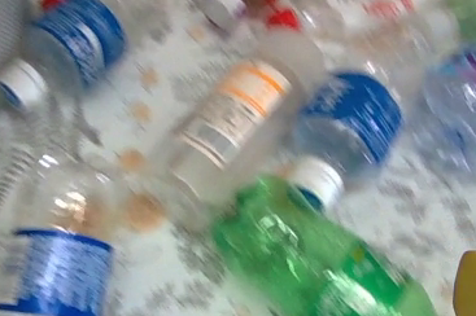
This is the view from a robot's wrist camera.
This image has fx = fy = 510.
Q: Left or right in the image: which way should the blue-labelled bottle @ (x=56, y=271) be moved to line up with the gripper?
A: right
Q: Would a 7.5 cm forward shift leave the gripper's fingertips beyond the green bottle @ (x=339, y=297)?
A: nope
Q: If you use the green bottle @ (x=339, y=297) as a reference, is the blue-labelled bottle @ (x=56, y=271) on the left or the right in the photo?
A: left
